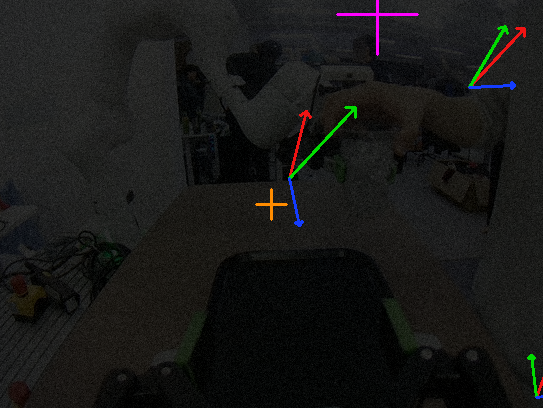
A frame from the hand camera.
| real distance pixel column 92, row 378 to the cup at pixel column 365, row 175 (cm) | 40 |
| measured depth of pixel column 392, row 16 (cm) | 439 |
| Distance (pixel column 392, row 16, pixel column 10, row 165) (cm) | 550 |
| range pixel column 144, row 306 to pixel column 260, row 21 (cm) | 580 |
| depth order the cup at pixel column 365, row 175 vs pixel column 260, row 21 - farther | pixel column 260, row 21 |
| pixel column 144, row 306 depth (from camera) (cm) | 42 |
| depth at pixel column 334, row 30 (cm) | 519 |
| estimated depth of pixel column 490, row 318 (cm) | 33 |
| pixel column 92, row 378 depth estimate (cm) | 29 |
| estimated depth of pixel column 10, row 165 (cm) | 181 |
